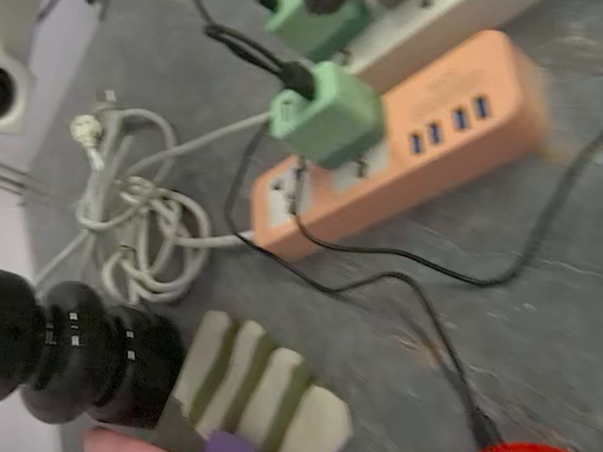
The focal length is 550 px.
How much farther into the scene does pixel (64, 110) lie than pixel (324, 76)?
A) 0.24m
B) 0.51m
B) 0.51m

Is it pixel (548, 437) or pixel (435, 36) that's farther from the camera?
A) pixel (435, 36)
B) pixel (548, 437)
A) pixel (435, 36)

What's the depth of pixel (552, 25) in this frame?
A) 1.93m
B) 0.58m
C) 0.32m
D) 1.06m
C) 0.32m

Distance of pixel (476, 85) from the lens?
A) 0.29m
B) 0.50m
A) 0.29m

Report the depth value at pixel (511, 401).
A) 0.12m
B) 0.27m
B) 0.27m

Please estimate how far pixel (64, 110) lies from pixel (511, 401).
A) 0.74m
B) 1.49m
A) 0.74m

